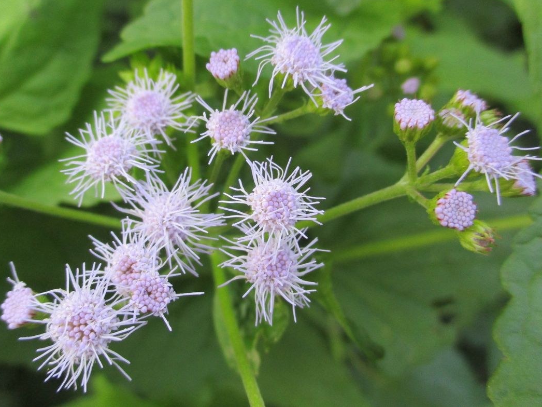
- Give me the range from the camera to pixel (x=133, y=288). (Unit: centimeters) Digits only.
= 8.2
- Work out which of the pale purple floret located at (x=82, y=327) and the green stem located at (x=418, y=240) is closer to the camera.
= pale purple floret
- Farther one, pixel (x=476, y=80) or the green leaf located at (x=248, y=12)?
= pixel (x=476, y=80)
